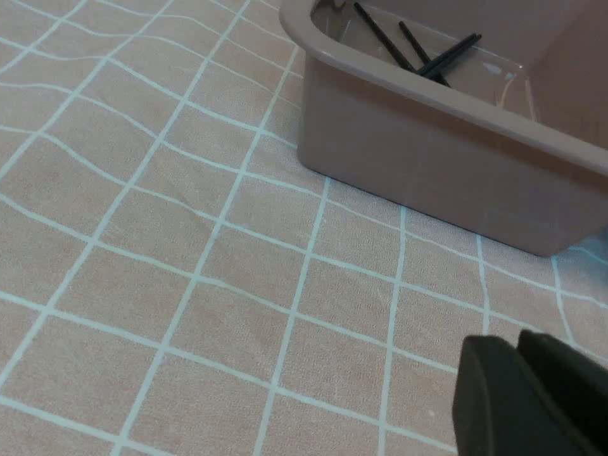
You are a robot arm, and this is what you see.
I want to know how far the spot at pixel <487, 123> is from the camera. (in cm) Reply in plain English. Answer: Somewhere near 25.3 cm.
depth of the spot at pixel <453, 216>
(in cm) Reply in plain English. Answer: It's roughly 32.5 cm from the lens.
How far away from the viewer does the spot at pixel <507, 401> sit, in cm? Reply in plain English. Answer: Its depth is about 9.4 cm.
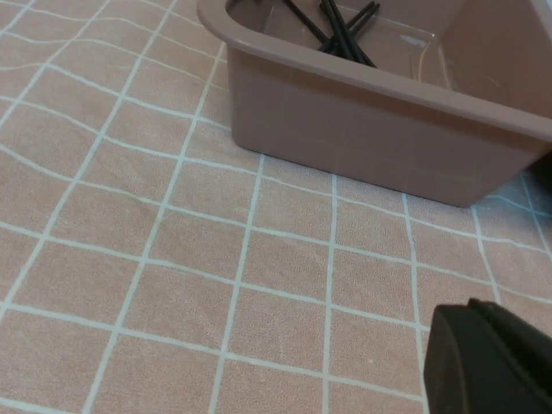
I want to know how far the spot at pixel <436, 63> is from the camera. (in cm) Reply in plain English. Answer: Somewhere near 46.7 cm.
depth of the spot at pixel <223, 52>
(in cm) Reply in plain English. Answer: It's roughly 39.1 cm from the lens.
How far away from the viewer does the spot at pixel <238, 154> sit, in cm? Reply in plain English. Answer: Its depth is about 31.6 cm.
